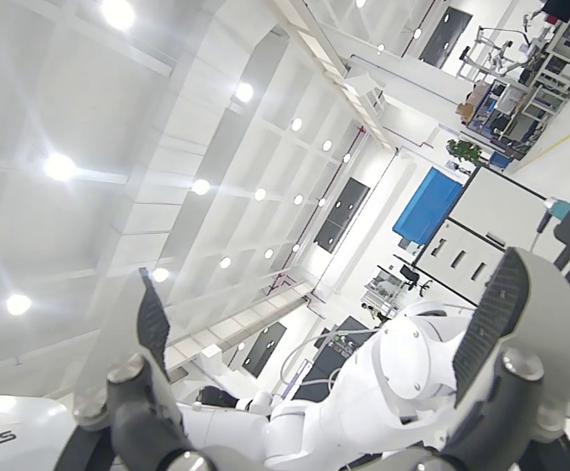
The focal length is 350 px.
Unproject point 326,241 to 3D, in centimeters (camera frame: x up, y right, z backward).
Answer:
(-11.9, 95.2, -735.8)

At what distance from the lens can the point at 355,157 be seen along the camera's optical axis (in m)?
7.307

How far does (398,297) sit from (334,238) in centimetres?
198.4

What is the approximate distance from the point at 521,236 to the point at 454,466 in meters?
2.367

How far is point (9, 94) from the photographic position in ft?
8.870

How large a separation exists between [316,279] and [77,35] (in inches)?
231.81

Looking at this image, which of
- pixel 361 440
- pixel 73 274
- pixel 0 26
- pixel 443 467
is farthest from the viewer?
pixel 73 274

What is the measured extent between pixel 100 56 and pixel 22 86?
2.364 ft

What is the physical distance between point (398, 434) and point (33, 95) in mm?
3624

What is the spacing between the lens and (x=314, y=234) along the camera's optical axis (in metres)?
7.467

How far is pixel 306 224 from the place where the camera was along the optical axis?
7492 millimetres

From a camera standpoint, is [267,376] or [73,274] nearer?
[73,274]

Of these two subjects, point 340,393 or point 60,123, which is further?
point 60,123

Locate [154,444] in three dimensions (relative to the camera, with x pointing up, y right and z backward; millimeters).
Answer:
(-49, -30, -76)

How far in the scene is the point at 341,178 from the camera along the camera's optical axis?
24.013 feet

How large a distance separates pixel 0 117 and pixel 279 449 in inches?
136.45

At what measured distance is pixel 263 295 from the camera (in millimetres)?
7636

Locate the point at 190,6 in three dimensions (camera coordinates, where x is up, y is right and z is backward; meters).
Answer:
(2.415, -0.977, -3.582)

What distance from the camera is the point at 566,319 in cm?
8.6

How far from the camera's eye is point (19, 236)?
3.414m

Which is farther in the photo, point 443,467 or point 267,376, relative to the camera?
point 267,376

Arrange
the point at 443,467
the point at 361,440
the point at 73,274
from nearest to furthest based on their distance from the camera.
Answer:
1. the point at 443,467
2. the point at 361,440
3. the point at 73,274

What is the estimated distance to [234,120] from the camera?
4860 millimetres
